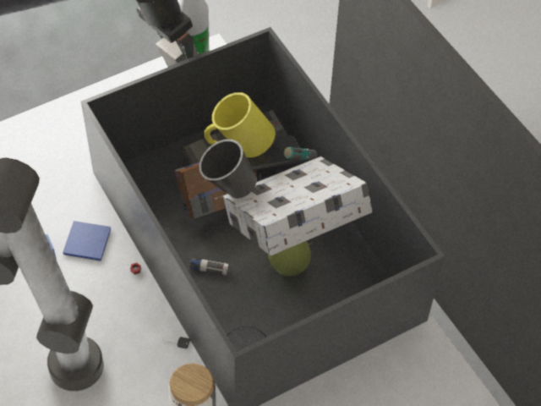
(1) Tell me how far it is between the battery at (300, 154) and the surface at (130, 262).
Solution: approx 0.38 m
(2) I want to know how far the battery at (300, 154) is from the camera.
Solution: I'd estimate 2.13 m.
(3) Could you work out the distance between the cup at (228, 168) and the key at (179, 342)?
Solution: Close to 0.32 m.
